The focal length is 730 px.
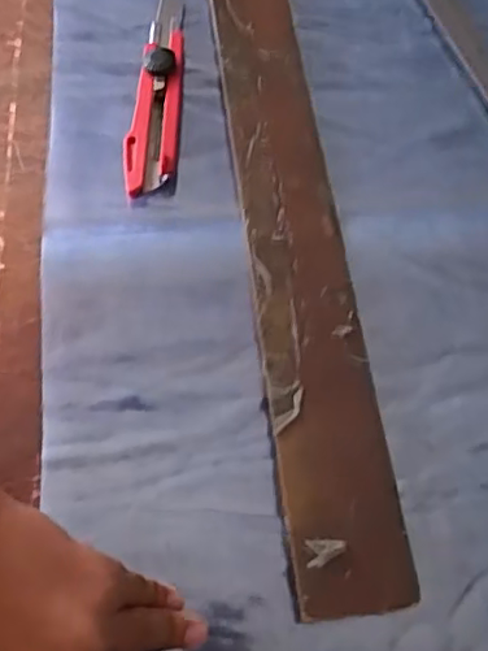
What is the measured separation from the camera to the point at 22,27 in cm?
51.1

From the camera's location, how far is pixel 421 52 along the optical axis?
0.518 meters

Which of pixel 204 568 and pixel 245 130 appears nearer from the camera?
pixel 204 568

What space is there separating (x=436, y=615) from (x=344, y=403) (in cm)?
10.9

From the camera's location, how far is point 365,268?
0.427m

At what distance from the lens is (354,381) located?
1.278ft

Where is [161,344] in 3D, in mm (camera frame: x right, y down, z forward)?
(-46, 10, 406)

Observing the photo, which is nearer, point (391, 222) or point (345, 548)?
point (345, 548)

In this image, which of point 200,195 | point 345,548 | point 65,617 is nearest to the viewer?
point 65,617

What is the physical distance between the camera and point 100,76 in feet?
1.594

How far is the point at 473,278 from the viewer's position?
426 mm

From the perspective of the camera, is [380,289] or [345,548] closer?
[345,548]

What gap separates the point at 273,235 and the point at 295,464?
130 millimetres

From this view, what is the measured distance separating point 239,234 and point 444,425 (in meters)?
0.156

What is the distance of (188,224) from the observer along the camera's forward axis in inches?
16.87

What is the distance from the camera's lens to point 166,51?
1.544 feet

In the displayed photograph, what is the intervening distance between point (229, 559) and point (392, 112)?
306 millimetres

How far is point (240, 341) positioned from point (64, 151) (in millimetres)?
175

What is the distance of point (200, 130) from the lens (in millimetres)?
475

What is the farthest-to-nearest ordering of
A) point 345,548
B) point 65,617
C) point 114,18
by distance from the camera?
point 114,18 > point 345,548 > point 65,617

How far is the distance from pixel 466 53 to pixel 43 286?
1.120 ft

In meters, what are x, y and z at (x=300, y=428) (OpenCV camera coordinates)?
(0.029, 0.052, 0.377)

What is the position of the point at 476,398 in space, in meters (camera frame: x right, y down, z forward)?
(0.128, 0.039, 0.408)
